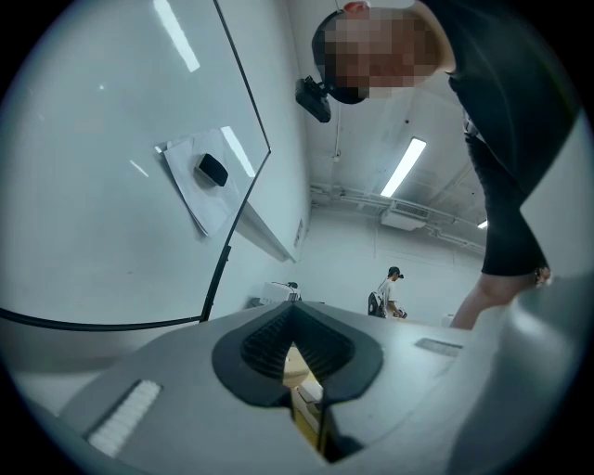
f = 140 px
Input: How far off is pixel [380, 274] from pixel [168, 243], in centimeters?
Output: 377.4
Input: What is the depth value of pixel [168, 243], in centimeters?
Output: 30.3
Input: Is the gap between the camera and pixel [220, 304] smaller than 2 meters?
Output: Yes
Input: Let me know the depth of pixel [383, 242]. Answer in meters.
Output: 3.316
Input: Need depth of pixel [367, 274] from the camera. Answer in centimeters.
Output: 312.5
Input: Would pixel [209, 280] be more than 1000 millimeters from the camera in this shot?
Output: No
